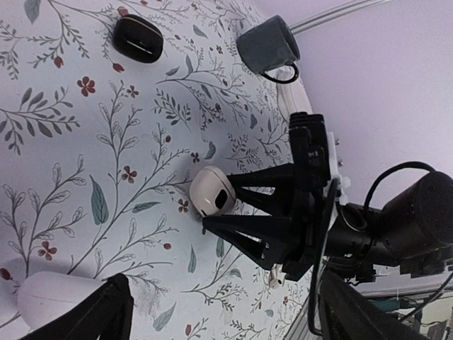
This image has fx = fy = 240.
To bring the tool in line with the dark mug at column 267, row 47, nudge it right.
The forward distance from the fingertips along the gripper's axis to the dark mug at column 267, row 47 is 0.351 meters.
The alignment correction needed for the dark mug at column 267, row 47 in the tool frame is 0.070 meters right and 0.109 meters up.
